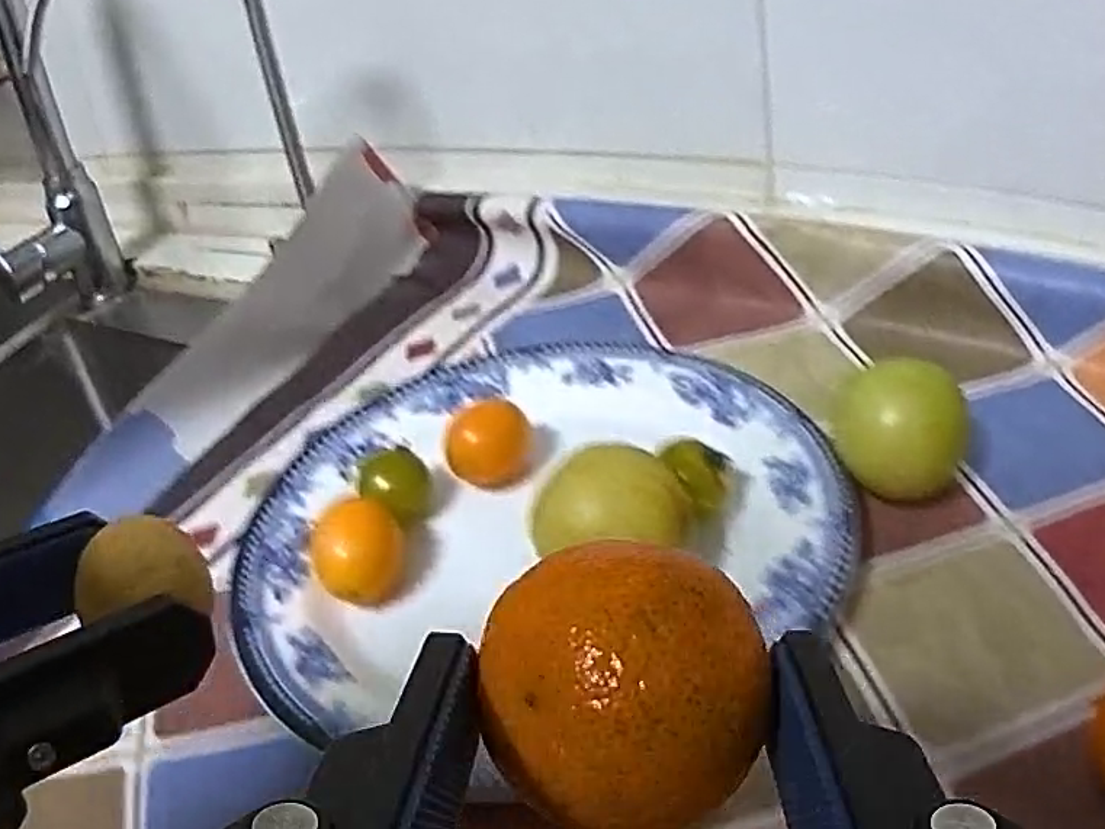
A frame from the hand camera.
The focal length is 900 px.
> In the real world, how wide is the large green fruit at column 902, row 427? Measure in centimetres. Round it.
around 5 centimetres
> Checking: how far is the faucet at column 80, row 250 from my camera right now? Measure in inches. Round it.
around 22 inches
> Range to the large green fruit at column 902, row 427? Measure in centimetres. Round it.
around 29 centimetres
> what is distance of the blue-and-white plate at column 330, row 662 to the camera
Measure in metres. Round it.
around 0.27 metres
